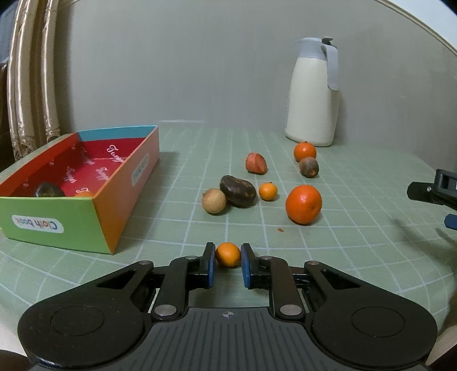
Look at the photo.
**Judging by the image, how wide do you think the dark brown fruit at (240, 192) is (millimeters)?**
41

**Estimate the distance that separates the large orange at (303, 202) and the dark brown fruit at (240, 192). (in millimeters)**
67

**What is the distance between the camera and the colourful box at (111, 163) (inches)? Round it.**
13

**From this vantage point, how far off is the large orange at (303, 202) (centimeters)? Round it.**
20

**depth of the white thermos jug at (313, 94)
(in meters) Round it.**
0.40

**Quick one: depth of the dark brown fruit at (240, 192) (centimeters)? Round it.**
22

